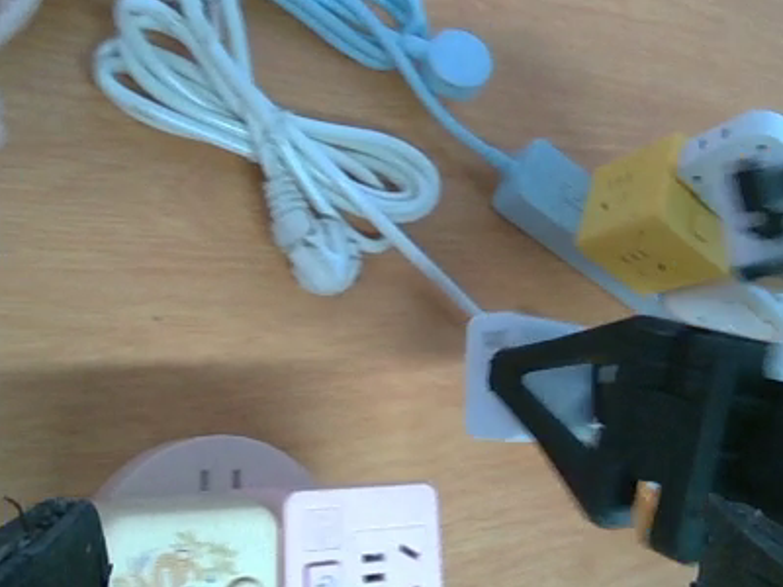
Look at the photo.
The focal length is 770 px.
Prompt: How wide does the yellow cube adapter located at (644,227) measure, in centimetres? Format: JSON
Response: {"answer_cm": 6.5}

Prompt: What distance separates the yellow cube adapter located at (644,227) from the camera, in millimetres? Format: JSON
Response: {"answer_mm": 388}

